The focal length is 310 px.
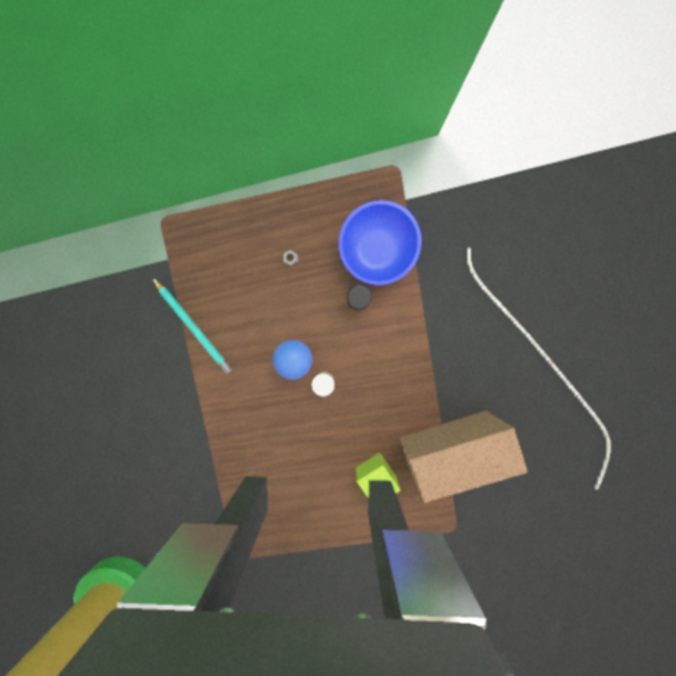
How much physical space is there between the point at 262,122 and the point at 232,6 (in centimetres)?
23.6

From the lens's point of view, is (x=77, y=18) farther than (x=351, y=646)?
Yes

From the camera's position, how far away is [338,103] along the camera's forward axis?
26.92 inches

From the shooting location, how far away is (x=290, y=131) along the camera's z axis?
0.731 metres

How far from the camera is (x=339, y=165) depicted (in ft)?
3.017

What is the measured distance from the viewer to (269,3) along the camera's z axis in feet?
1.494

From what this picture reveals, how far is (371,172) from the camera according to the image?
328 mm

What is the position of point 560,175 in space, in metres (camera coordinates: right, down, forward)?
(0.217, -0.157, 0.326)

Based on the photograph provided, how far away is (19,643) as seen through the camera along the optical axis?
359mm

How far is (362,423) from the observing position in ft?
1.109

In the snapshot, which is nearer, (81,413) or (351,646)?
(351,646)

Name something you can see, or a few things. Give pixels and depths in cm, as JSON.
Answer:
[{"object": "pen", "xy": [193, 327], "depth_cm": 33.0}, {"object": "ball", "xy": [293, 359], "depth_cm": 29.7}, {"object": "cylinder", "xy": [359, 297], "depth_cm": 31.0}, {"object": "box", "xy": [462, 455], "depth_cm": 27.9}, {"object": "cube", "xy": [377, 472], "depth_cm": 30.8}, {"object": "bowl", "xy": [379, 242], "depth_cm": 32.7}]

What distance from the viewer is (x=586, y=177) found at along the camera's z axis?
0.325 m

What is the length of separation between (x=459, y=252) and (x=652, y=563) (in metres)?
0.395

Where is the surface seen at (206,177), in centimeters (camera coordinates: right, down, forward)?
(-34.9, -41.4, 82.8)

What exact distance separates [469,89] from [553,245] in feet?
2.719

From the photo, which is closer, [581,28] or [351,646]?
[351,646]

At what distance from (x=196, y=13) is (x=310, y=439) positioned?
1.914ft
